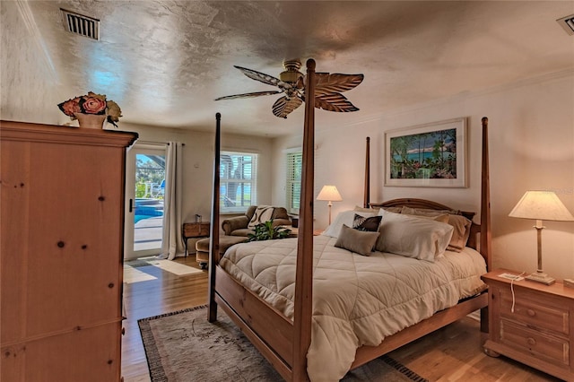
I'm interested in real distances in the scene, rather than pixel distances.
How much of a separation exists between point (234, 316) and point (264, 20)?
2.25 meters

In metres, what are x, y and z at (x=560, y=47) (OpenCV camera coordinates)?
(2.04, -1.06, 2.13)

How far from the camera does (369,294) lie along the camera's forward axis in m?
1.89

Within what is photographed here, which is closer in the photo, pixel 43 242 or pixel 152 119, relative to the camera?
pixel 43 242

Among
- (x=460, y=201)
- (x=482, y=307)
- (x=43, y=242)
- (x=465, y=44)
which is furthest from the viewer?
(x=460, y=201)

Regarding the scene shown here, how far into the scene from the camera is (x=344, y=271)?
6.95 feet

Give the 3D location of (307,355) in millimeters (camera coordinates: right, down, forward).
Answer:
(111, 903, 1573)

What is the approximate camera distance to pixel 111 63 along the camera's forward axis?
246 centimetres

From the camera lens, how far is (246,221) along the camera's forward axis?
5.46m

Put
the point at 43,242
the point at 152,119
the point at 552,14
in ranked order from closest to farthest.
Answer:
the point at 43,242
the point at 552,14
the point at 152,119

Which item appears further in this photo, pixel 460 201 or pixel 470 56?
pixel 460 201

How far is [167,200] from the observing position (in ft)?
17.3

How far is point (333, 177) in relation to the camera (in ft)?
16.0

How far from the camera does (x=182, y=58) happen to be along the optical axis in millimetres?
2369

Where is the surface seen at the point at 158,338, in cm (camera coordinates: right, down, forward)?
(-114, 131, 254)

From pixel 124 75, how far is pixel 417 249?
10.4 feet

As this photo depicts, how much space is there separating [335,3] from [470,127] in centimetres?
239

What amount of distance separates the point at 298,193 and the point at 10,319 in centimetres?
515

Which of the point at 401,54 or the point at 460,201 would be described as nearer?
the point at 401,54

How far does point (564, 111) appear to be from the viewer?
2541 mm

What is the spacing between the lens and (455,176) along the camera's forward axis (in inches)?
128

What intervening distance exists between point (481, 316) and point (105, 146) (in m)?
3.42

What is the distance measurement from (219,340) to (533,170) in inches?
130
